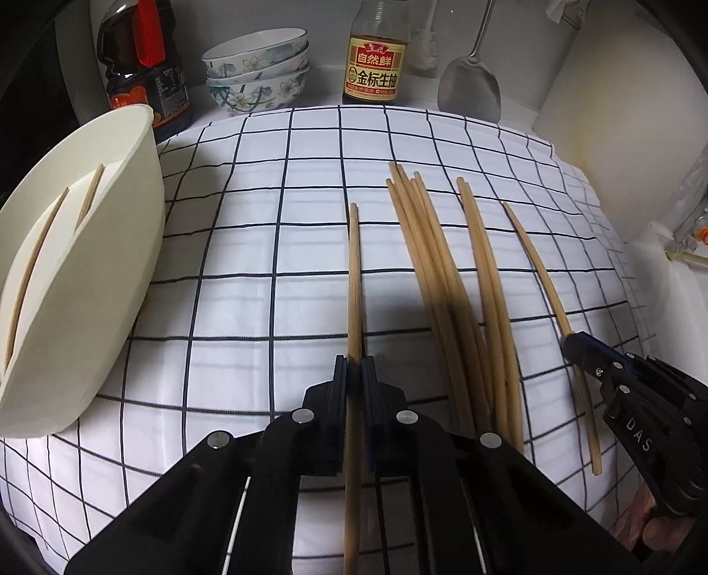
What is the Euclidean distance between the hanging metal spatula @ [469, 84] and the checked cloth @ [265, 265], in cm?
Looks like 31.2 centimeters.
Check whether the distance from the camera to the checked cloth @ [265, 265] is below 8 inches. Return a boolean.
True
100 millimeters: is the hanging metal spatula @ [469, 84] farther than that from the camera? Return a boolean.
True
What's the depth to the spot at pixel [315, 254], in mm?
Approximately 164 millimeters.
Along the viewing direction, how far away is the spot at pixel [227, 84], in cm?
It's 18.5 centimeters away.
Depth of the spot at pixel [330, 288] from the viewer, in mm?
154 millimeters from the camera.
